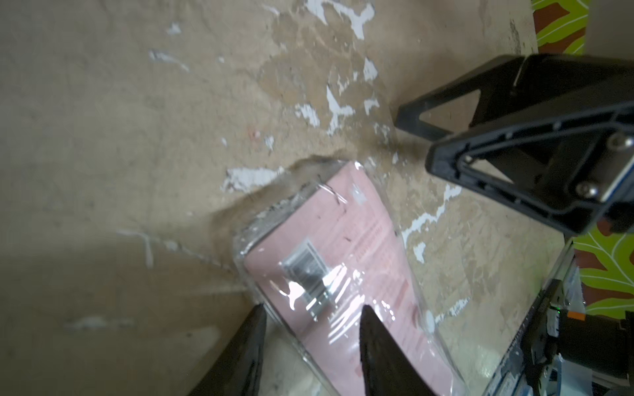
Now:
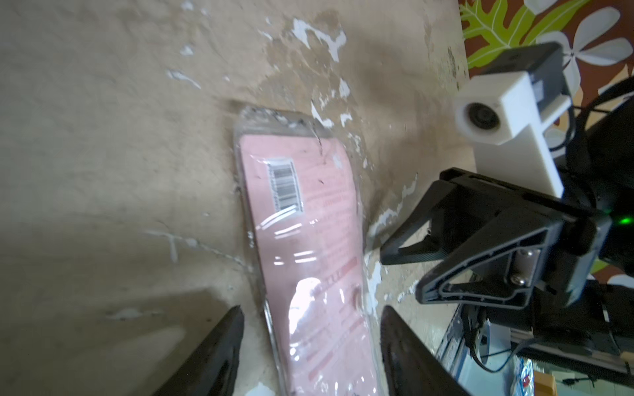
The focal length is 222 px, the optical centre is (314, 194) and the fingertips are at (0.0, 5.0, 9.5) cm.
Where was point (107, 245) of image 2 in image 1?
[70, 244]
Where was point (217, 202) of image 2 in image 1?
[204, 199]
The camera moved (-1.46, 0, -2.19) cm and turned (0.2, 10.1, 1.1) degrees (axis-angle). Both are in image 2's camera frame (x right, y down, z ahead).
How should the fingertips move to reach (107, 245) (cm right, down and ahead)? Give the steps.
In image 1: (70, 244)
Lens distortion: small
Without the rotation = (70, 244) rotated by (-0.2, -10.1, -1.1) degrees = (-37, 264)
Shift in x = -37 - 107 = -144 px
Pixels from centre = -37 - 314 = -351 px
Depth = (focal length * move right - pixels from centre * move ahead) / shift = (222 * (-1.46) - (-351) * (-2.19)) / (-144) = (-324.12 - 768.69) / (-144) = -1092.81 / (-144) = 7.6 cm
Right of the camera = (x - centre x) * depth / focal length = (107 - 314) * 7.6 / 222 = -7.1 cm
Down from the camera = (y - centre y) * depth / focal length = (245 - 194) * 7.6 / 222 = 1.7 cm
Offset = (right, down, depth) - fingertips = (-7.1, 1.7, 7.6) - (0.0, 5.0, 9.5) = (-7.1, -3.3, -1.9) cm
If I closed now, would that point be between the fingertips? no
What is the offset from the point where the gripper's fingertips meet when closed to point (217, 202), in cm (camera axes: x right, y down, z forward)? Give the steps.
In image 1: (204, 199)
Lens distortion: small
Without the rotation = (204, 199) rotated by (-0.2, -10.1, -1.1) degrees = (150, 203)
Shift in x = 150 - 217 = -67 px
Pixels from centre = 150 - 314 = -164 px
Depth = (focal length * move right - pixels from centre * move ahead) / shift = (222 * (-1.46) - (-164) * (-2.19)) / (-67) = (-324.12 - 359.16) / (-67) = -683.28 / (-67) = 10.2 cm
Right of the camera = (x - centre x) * depth / focal length = (217 - 314) * 10.2 / 222 = -4.5 cm
Down from the camera = (y - centre y) * depth / focal length = (202 - 194) * 10.2 / 222 = 0.4 cm
Offset = (right, down, depth) - fingertips = (-4.5, 0.4, 10.2) - (0.0, 5.0, 9.5) = (-4.5, -4.6, 0.7) cm
If I closed now, would that point be between the fingertips? no
